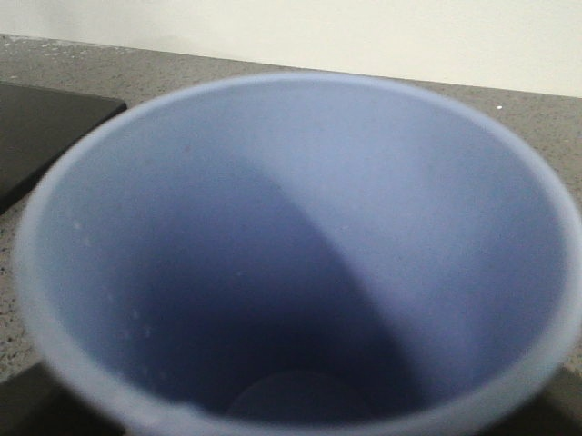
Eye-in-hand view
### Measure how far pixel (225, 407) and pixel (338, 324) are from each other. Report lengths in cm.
4.1 cm

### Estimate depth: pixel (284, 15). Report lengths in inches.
13.7 in

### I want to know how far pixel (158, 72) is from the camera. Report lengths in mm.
368 mm

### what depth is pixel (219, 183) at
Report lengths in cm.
10.1 cm

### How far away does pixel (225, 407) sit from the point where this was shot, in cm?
13.1 cm

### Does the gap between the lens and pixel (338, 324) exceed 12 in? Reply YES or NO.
NO

